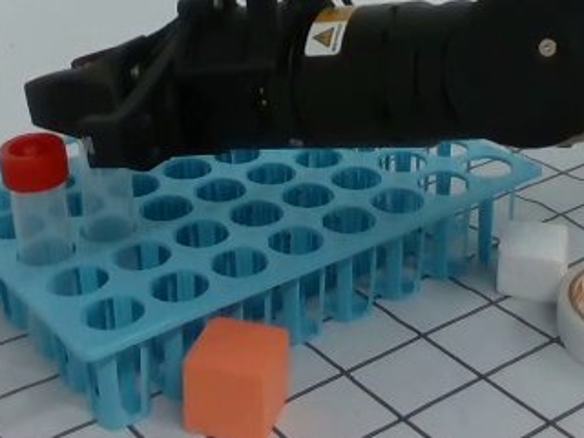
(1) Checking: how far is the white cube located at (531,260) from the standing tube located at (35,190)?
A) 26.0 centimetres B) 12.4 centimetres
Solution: A)
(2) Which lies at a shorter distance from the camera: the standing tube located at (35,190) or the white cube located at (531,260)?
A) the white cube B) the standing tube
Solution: B)
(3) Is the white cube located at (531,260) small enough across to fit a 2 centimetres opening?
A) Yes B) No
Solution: B)
